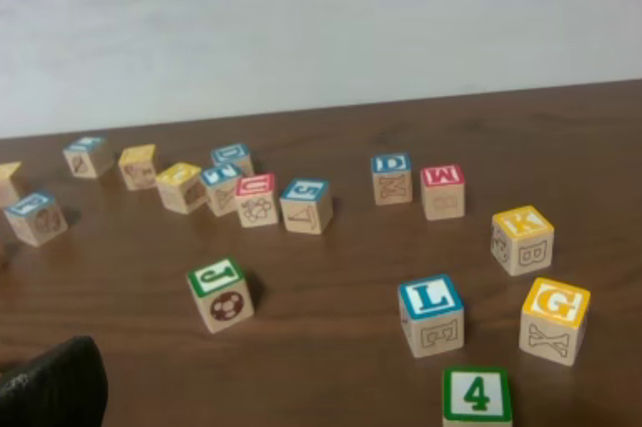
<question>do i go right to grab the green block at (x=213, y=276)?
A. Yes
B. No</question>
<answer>B. No</answer>
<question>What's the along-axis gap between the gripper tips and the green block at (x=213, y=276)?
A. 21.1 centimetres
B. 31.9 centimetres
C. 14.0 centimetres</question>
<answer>A. 21.1 centimetres</answer>
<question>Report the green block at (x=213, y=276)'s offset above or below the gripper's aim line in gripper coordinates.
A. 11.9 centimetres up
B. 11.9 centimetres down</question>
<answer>B. 11.9 centimetres down</answer>
